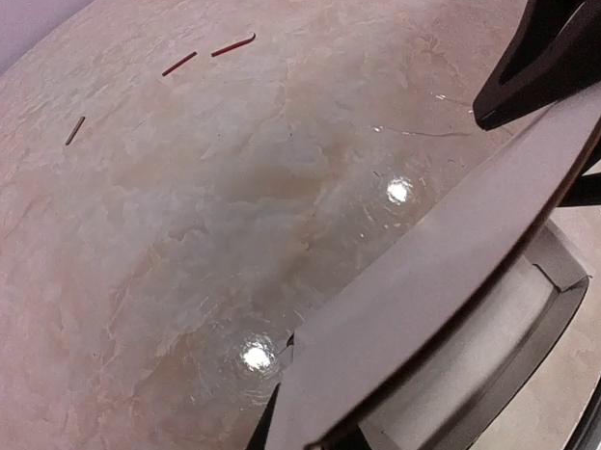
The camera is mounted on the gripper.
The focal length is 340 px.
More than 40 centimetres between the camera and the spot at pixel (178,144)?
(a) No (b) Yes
(a) No

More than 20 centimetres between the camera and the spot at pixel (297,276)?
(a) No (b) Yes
(a) No

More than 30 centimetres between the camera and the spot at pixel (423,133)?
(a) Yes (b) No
(b) No

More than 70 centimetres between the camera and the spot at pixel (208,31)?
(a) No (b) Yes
(a) No

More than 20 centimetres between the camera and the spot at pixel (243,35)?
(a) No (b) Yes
(b) Yes

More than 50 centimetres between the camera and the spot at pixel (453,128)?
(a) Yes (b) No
(b) No

